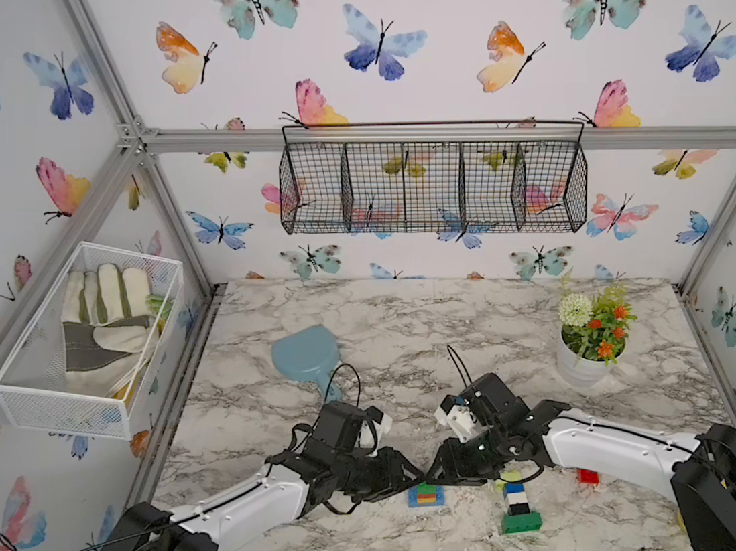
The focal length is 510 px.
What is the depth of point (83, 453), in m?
0.845
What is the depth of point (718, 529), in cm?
46.2
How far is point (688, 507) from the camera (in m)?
0.476
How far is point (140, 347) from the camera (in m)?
0.749
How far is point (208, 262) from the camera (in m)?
1.208
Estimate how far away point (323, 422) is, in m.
0.705
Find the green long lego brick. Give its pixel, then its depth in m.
(513, 524), 0.858 m
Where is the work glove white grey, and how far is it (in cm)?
(107, 311), 78.6 cm
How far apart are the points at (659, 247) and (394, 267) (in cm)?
63.0
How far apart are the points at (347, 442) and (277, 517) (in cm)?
16.2
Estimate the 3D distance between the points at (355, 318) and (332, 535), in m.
0.499
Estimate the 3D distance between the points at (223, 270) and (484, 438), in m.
0.816
